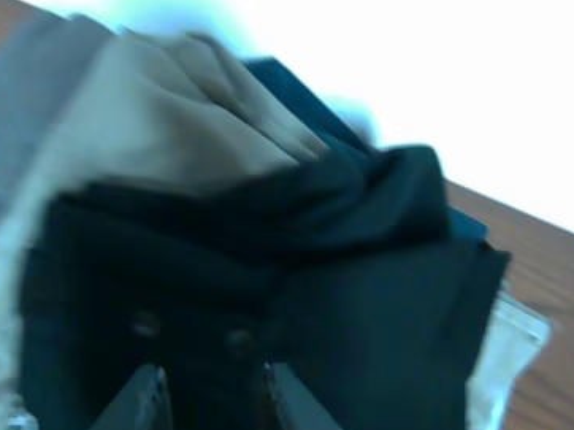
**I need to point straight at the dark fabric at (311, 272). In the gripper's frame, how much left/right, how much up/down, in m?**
right: 0.043; down: 0.053

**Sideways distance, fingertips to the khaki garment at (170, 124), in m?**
left: 0.021

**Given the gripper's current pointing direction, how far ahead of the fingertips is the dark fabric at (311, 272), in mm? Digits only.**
120

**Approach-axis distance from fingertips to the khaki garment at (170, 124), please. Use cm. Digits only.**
17.4

